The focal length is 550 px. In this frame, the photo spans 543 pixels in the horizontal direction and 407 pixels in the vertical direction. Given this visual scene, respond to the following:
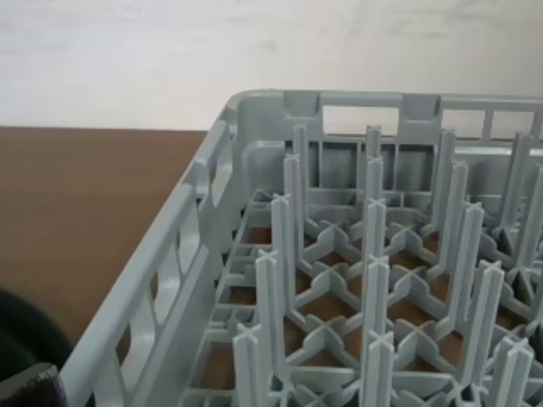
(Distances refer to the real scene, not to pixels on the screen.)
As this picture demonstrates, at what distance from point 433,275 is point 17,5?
0.510 m

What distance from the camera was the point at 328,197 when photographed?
46.3 centimetres

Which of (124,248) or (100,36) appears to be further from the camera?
(100,36)

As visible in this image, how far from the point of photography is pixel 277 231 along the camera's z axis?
0.326 metres

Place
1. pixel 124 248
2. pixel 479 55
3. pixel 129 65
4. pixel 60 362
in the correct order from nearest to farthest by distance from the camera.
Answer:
pixel 60 362 < pixel 124 248 < pixel 479 55 < pixel 129 65

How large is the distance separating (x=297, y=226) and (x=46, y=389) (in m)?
0.317

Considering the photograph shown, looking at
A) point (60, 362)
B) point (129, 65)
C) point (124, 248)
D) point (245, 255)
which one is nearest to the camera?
point (60, 362)

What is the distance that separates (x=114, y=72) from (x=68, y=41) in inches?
2.18

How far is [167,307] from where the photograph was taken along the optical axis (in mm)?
282

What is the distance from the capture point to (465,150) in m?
0.439

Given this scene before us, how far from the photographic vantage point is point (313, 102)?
444mm

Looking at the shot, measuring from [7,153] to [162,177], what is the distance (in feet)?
0.603

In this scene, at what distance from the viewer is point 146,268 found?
0.831ft

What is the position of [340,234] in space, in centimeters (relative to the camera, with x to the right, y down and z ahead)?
(5.2, 2.3, 40.7)

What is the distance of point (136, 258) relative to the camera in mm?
257

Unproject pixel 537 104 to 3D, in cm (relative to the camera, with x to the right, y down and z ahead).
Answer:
(21.2, -7.9, 41.8)

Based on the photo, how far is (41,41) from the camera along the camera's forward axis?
616 millimetres

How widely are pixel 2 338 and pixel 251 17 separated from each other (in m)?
0.383

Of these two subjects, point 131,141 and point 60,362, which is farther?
point 131,141

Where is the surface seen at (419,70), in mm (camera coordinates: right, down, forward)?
(161, -144, 580)

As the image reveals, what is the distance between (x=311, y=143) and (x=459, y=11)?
234mm

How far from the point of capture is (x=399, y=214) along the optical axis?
437 millimetres
